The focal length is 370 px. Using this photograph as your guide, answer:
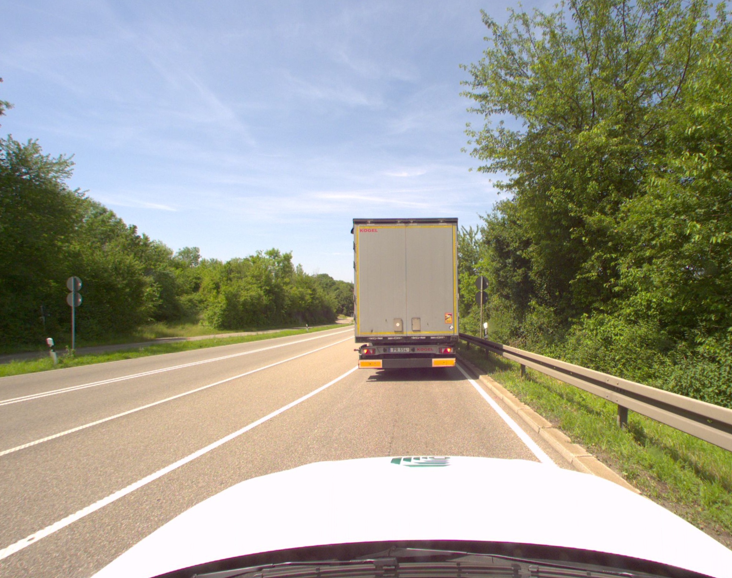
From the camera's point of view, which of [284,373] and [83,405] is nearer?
[83,405]

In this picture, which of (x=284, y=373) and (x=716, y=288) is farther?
(x=284, y=373)

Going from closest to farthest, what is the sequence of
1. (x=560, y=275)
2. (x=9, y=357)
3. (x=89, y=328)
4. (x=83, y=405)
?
1. (x=83, y=405)
2. (x=560, y=275)
3. (x=9, y=357)
4. (x=89, y=328)

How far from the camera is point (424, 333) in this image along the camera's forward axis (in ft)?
28.7

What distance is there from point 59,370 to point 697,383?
1747 centimetres

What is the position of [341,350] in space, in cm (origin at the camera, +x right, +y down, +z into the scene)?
(-114, 307, 1863)

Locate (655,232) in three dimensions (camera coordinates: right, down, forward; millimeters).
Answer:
(4916, -965, 5674)

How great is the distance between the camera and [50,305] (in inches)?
984

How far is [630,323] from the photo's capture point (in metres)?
7.74

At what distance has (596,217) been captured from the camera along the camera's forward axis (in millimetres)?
6171

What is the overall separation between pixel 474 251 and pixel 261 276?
3731 cm

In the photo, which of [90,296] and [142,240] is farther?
[142,240]

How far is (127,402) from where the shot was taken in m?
7.49

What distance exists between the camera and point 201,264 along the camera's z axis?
8273 cm

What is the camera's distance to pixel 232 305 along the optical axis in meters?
46.4

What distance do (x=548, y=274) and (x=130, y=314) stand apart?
30146mm

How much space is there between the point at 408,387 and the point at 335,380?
83.4 inches

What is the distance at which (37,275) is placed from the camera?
25.3 metres

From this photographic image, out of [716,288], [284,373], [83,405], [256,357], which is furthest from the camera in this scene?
[256,357]

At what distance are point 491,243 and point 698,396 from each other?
452 inches

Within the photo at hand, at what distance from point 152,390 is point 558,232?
36.6 ft

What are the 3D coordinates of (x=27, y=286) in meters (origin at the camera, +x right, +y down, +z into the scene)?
(-19.92, 0.00, 25.05)

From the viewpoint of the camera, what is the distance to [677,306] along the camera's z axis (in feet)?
20.7
